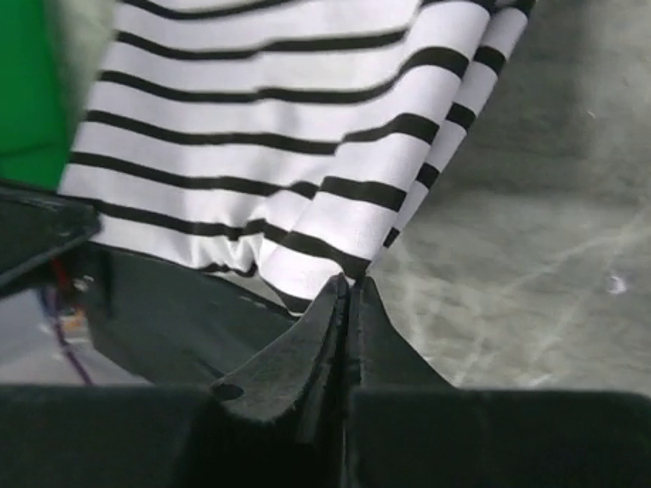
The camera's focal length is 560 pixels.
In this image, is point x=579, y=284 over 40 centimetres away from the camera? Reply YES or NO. NO
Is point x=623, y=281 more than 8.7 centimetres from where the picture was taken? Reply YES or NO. YES
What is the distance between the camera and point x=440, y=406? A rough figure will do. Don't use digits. Three centimetres
